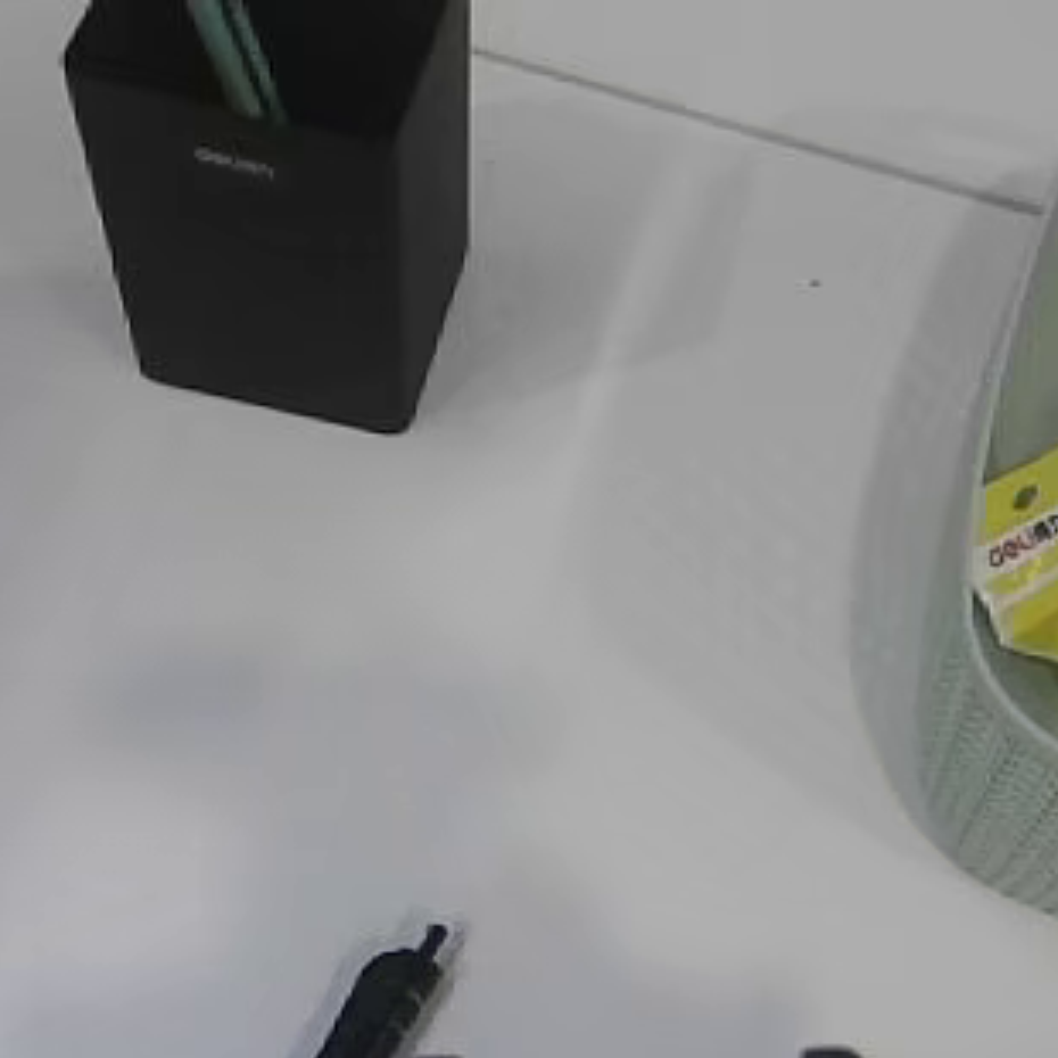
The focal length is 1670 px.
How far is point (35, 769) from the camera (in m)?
0.396
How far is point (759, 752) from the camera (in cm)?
41.4
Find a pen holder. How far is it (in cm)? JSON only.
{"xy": [284, 257], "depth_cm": 39.3}
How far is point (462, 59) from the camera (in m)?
0.409
